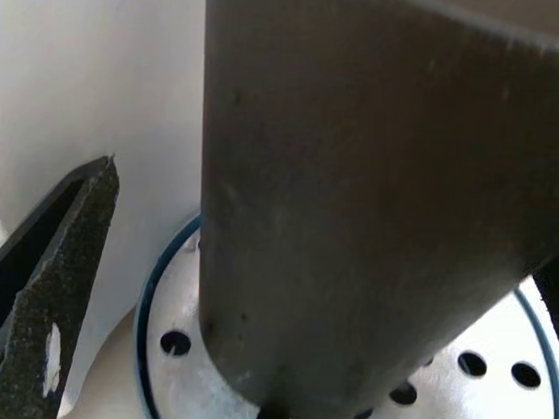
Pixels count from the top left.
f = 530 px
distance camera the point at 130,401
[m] 0.186
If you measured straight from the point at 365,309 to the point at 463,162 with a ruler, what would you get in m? 0.037
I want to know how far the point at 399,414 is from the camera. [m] 0.155
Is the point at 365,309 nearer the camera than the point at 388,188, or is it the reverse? point at 388,188
